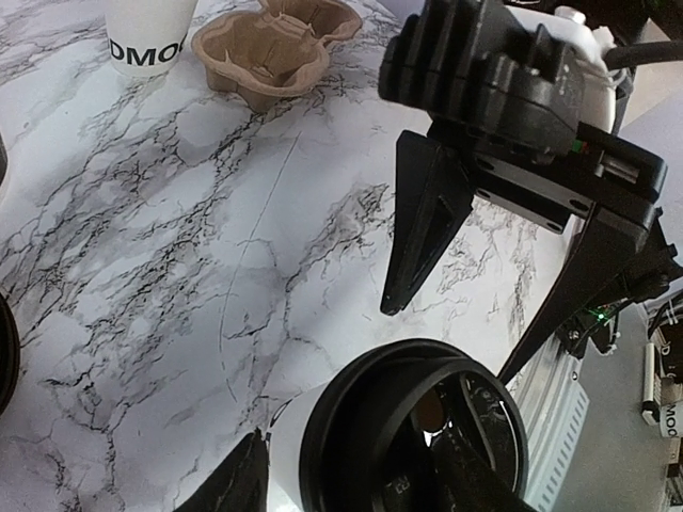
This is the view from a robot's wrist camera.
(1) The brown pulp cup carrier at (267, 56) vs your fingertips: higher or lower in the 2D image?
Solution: The brown pulp cup carrier at (267, 56) is higher in the 2D image.
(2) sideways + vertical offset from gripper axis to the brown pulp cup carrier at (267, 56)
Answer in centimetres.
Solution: You'd move 7.5 centimetres to the left and 13.9 centimetres up.
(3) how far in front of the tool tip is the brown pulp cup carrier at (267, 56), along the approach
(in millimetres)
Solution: Around 272 millimetres to go.
